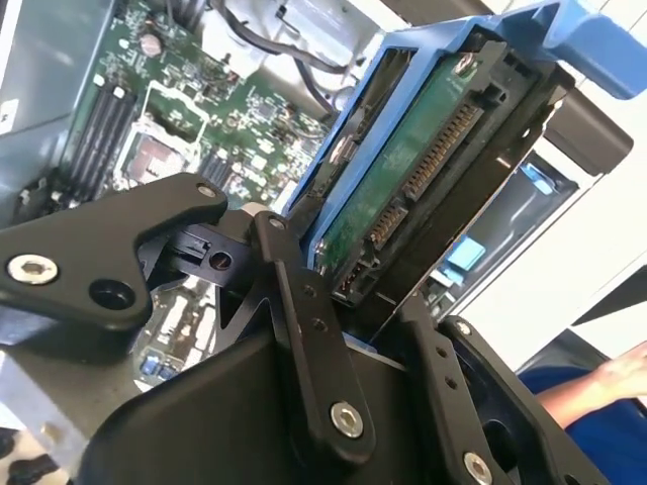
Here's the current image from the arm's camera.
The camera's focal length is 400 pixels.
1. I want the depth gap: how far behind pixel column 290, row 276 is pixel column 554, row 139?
192 millimeters
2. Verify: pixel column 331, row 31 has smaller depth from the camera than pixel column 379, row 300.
no
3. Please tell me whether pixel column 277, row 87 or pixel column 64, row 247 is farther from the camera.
pixel column 277, row 87
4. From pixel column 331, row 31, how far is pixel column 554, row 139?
188 millimeters
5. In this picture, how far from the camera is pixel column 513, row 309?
598 millimeters
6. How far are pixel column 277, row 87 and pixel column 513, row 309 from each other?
461 millimeters
